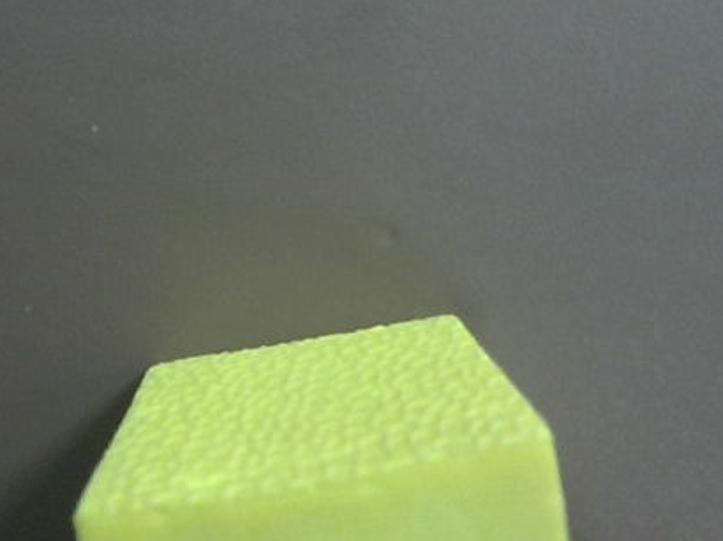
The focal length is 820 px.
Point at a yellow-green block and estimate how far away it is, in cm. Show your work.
Pixel: (367, 473)
Opposite edges: (99, 466), (556, 466)
Span in pixels = 556 - 99 = 457 px
Real span: about 6.1 cm
Depth = focal length * real span / span in pixels = 820 * 6.1 / 457 = 10.9 cm
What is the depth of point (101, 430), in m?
0.161
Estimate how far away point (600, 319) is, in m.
0.160
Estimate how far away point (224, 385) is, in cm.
14.1
